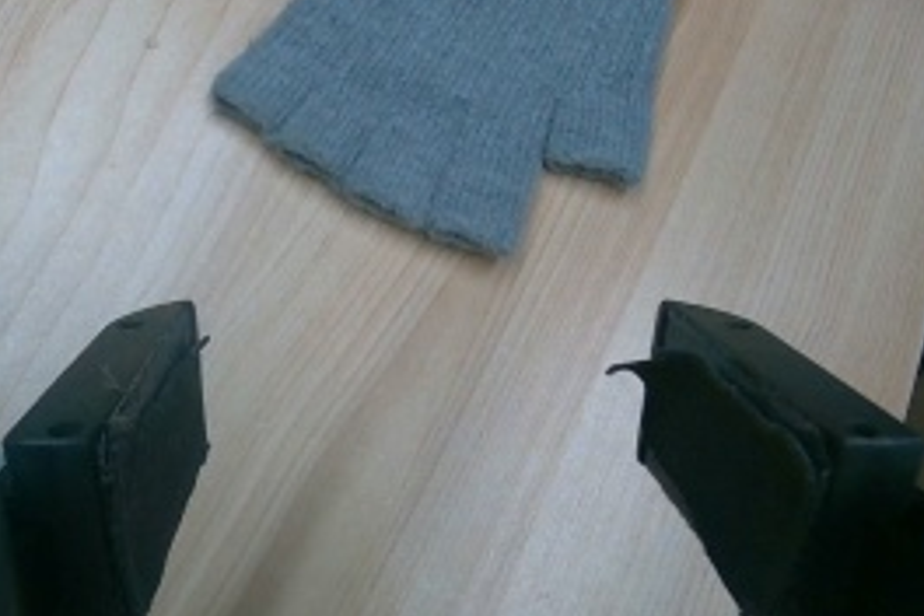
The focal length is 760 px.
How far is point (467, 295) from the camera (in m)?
0.202
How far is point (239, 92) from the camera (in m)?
0.208
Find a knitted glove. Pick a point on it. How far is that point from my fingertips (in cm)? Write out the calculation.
Where the fingertips would meet: at (408, 338), depth ≈ 10.8 cm
Knitted glove: at (449, 68), depth ≈ 22.0 cm
Ahead = object depth − fingertip depth = 22.0 − 10.8 = 11.2 cm
Right of the fingertips ≈ 1.7 cm
Down from the fingertips ≈ -8.3 cm
Distance = √(ahead² + right² + down²) = √(11.2² + 1.7² + (-8.3)²) = 14.0 cm
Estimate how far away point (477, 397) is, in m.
0.193
